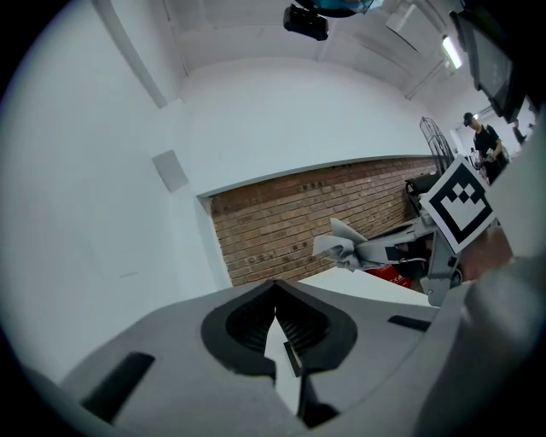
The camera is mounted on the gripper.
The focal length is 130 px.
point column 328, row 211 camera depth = 38 inches
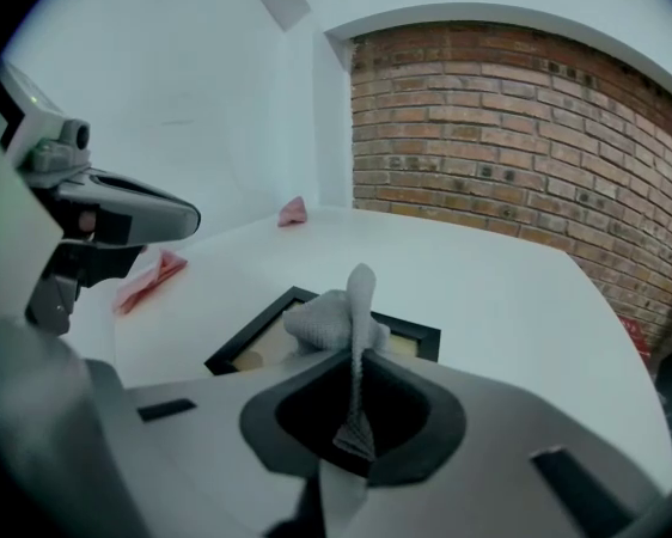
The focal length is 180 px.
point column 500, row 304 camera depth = 6 inches
